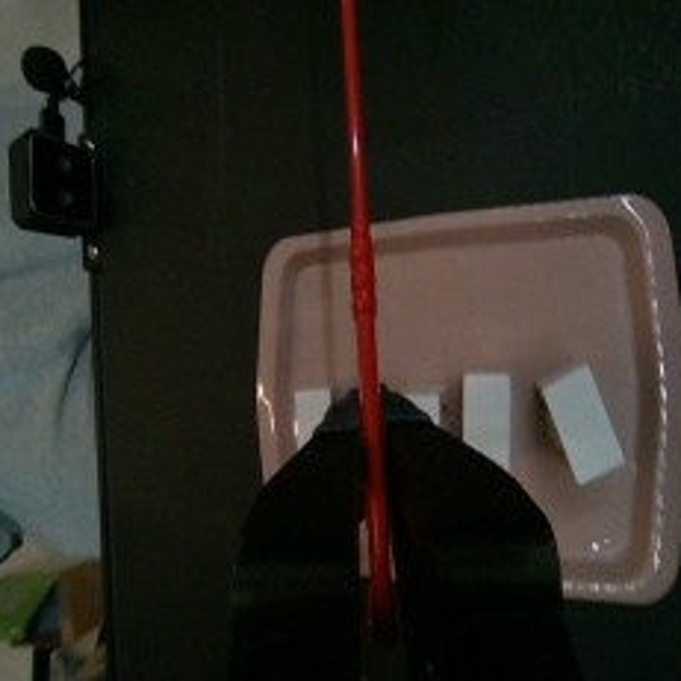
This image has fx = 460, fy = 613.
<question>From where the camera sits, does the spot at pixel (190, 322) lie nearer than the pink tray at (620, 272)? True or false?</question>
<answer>False</answer>
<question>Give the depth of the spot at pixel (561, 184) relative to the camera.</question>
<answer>245 millimeters</answer>
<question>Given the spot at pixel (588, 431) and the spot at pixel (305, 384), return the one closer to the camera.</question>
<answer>The spot at pixel (588, 431)</answer>
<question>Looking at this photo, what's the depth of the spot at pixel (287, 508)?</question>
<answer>81 millimeters</answer>
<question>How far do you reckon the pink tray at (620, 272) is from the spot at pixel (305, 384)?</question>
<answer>176 millimeters</answer>
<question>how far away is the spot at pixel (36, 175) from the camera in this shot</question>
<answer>302 millimeters</answer>
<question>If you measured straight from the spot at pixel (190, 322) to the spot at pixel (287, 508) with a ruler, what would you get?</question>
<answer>250 millimeters</answer>
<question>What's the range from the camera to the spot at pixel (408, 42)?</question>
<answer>275 millimeters</answer>
